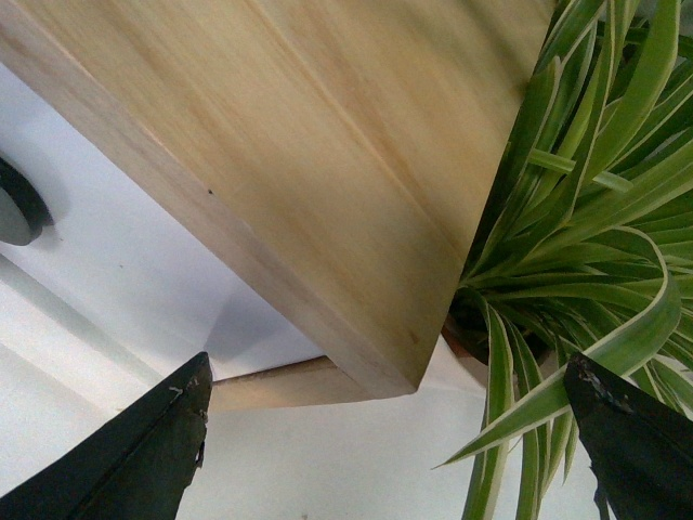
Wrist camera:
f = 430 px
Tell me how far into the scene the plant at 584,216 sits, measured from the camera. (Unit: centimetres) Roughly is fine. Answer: 19cm.
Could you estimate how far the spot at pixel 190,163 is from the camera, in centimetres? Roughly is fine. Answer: 5cm.
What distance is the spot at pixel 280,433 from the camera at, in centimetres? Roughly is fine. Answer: 28cm.
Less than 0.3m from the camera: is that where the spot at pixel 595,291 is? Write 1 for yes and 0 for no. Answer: 1
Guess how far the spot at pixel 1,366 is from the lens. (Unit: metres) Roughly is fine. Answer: 0.20m.
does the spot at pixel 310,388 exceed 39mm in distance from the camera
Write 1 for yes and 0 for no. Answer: 1
